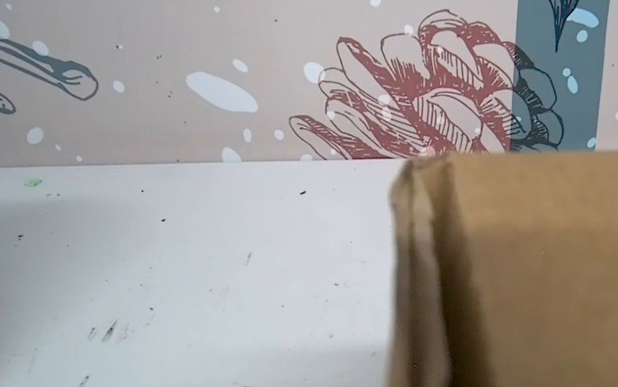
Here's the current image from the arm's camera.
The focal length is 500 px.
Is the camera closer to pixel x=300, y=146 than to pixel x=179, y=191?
No.
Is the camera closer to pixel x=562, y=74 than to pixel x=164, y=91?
Yes.
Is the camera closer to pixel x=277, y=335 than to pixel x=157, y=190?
Yes.
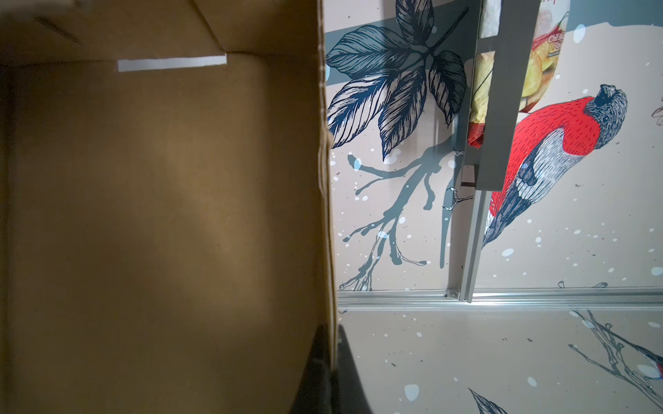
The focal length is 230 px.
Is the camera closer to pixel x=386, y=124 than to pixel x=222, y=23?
No.
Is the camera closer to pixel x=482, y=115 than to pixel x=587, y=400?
Yes.
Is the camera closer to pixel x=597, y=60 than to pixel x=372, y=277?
Yes.
